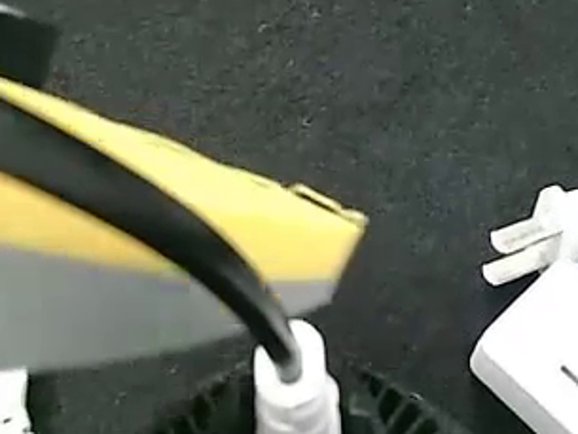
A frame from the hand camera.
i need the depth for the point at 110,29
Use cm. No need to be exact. 25
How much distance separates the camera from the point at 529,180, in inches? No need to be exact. 9
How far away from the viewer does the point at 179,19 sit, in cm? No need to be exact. 25
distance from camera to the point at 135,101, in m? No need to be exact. 0.24
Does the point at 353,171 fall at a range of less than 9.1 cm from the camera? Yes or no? no
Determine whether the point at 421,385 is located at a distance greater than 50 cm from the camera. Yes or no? no
